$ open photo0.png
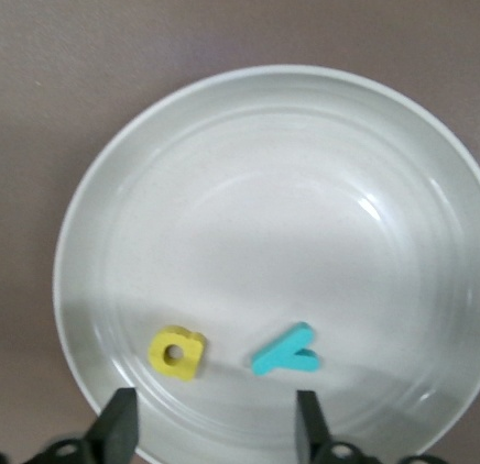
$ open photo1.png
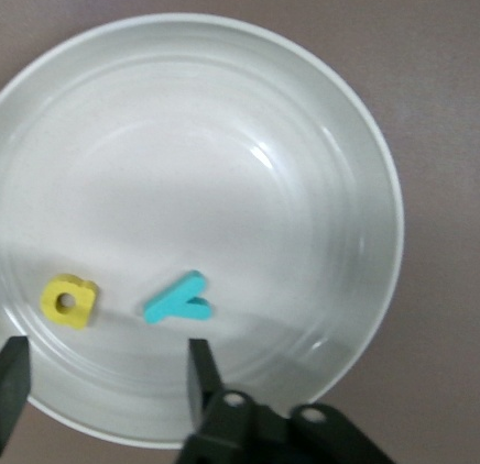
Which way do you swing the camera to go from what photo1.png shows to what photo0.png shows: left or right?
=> left
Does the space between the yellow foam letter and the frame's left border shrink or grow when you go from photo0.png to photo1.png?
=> shrink
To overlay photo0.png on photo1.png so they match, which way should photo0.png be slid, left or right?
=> left
